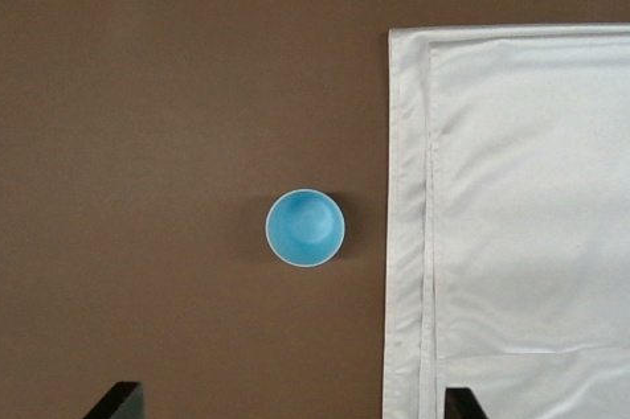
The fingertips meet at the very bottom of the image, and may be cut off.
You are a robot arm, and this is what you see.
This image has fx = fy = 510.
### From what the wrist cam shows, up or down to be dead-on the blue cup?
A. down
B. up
B

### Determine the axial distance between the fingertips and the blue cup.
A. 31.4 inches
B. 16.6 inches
B

